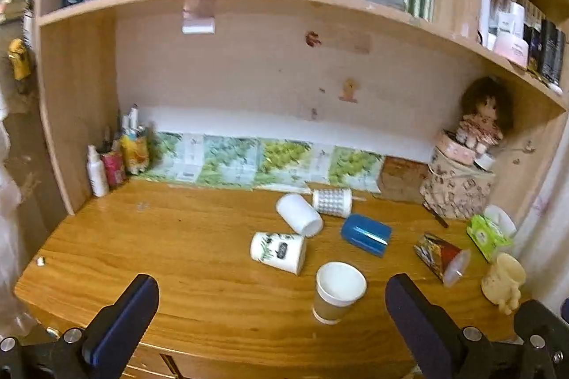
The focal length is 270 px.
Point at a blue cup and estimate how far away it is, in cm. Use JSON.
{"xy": [365, 234], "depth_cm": 51.5}
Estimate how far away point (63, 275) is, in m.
0.388
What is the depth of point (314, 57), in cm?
60.1
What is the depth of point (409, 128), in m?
0.681
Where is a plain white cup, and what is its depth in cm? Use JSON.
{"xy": [298, 214], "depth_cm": 54.6}
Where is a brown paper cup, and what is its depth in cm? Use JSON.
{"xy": [337, 296], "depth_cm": 35.8}
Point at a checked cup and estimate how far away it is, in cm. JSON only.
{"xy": [332, 202], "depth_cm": 59.4}
